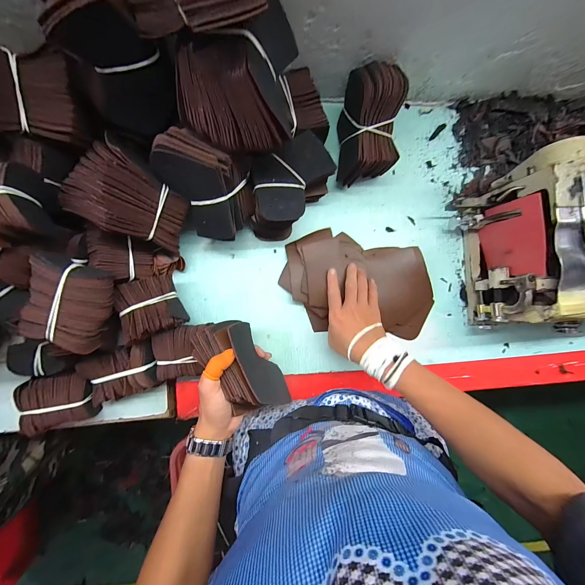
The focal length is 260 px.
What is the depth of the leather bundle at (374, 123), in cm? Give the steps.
Opposite edges: (375, 60), (358, 181)
Physical size ≈ 19.8 cm
Size in the image = √((375 - 358)² + (181 - 60)²) = 122 px
Depth = focal length × physical size / size in the image = 260 × 19.8 / 122 = 42.2 cm
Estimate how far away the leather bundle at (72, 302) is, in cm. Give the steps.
Opposite edges: (76, 259), (61, 349)
Physical size ≈ 11.1 cm
Size in the image = √((76 - 61)² + (349 - 259)²) = 91 px
Depth = focal length × physical size / size in the image = 260 × 11.1 / 91 = 31.7 cm
